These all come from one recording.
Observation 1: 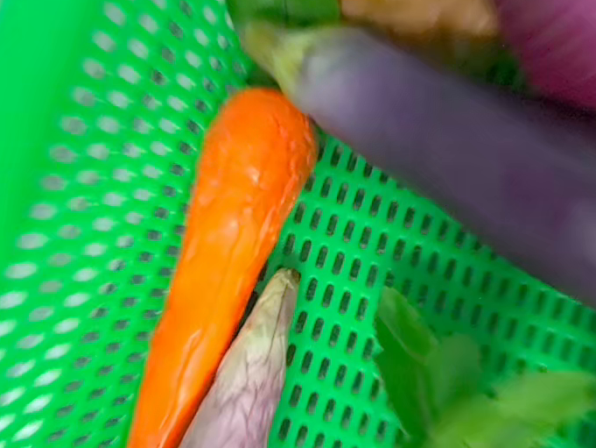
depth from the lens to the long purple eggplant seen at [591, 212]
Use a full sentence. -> The picture puts the long purple eggplant seen at [591, 212] at a depth of 147 mm.
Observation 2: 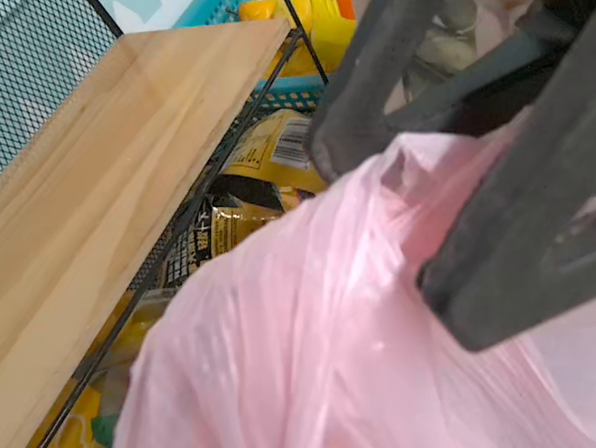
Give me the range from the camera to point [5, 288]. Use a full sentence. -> The camera sees point [5, 288] at a depth of 310 mm.
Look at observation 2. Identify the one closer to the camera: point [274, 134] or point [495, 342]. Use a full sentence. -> Of point [274, 134] and point [495, 342], the lower depth value goes to point [495, 342].
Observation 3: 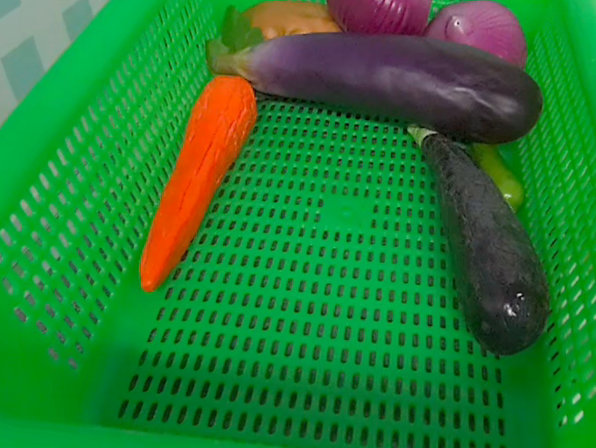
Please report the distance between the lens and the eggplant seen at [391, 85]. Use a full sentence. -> Along the camera's viewing axis, the eggplant seen at [391, 85] is 336 mm out.
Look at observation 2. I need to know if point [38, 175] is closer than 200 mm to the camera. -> no
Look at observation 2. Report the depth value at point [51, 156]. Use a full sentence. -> Point [51, 156] has a depth from the camera of 376 mm.
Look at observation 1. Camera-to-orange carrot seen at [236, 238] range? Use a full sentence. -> The distance between the lens and the orange carrot seen at [236, 238] is 201 mm.
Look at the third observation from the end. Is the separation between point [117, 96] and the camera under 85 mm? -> no
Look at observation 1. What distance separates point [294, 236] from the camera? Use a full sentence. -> By my estimate, point [294, 236] is 223 mm from the camera.
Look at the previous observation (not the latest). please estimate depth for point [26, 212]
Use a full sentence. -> The distance from the camera to point [26, 212] is 346 mm.
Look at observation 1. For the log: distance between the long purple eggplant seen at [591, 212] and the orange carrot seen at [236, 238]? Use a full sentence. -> The real-world distance between the long purple eggplant seen at [591, 212] and the orange carrot seen at [236, 238] is approximately 111 mm.
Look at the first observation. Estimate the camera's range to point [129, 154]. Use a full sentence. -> Point [129, 154] appears at a camera distance of 186 mm.
